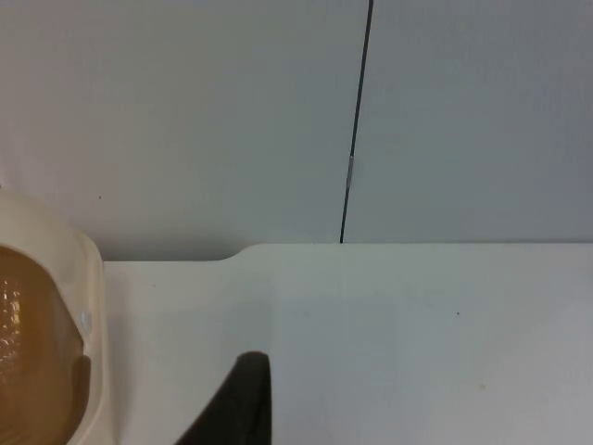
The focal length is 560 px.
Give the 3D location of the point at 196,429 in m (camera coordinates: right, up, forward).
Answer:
(-0.014, -0.028, 0.082)

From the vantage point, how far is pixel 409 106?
574 mm

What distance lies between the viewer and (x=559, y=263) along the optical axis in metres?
0.710

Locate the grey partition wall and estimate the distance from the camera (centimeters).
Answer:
[186,111], 57.2 centimeters

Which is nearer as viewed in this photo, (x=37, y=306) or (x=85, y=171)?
(x=37, y=306)

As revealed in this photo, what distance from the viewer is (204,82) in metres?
0.548

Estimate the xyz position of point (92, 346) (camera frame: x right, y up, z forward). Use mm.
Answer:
(-164, -87, 458)

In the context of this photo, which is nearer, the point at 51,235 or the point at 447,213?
the point at 51,235

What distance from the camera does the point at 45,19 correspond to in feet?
1.633

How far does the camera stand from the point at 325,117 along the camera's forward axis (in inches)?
22.84

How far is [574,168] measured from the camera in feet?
2.111

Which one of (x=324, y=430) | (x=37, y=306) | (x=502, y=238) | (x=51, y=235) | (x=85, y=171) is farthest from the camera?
(x=502, y=238)

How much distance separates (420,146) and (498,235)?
0.626 feet

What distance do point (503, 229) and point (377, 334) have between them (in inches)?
8.90

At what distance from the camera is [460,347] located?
61.8 centimetres

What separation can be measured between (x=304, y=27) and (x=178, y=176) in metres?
0.223

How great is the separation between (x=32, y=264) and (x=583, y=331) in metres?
0.566

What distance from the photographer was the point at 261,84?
21.67 inches
